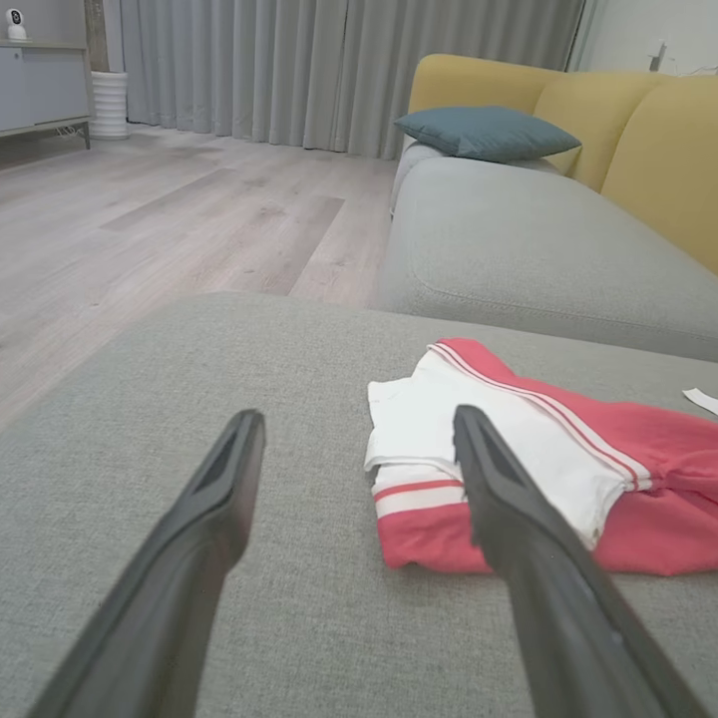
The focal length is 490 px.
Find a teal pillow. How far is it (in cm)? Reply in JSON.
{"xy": [487, 132], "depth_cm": 155.5}
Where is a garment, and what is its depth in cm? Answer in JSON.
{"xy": [614, 479], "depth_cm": 24.3}
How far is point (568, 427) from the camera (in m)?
0.27
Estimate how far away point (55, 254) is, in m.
1.39
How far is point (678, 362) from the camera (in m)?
0.45
